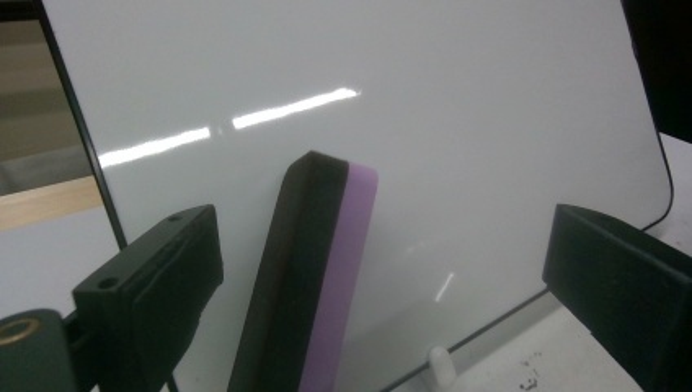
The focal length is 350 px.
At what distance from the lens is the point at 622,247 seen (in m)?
0.071

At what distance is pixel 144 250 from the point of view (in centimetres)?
7.1

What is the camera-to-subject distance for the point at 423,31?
0.687 feet

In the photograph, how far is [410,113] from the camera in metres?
0.200

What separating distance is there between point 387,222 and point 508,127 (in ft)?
0.357

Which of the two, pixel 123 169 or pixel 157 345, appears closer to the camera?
pixel 157 345

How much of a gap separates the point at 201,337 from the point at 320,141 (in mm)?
104

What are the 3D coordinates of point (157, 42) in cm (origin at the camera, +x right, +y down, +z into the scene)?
(-8.2, -6.6, 15.3)

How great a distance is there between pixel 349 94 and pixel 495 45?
0.115 meters

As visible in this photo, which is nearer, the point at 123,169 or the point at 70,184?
the point at 123,169

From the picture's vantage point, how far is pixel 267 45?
0.172 metres

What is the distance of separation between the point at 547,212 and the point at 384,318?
0.446ft

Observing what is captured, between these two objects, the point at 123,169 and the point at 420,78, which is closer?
the point at 123,169

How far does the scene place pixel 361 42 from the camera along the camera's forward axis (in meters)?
0.192

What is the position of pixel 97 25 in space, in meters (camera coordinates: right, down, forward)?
(-0.102, -0.070, 0.145)

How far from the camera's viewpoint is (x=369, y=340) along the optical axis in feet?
0.581

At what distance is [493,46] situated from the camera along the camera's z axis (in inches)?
9.06
